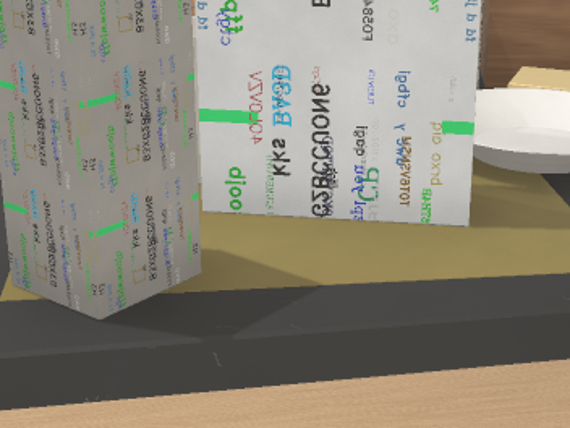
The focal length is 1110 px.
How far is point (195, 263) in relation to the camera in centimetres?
58.1

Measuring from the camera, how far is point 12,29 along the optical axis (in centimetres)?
51.7

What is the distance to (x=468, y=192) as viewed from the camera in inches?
25.04

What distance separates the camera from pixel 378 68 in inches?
24.39

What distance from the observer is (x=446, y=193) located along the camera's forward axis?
639 millimetres

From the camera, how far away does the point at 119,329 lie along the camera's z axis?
530mm

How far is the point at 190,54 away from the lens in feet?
1.780
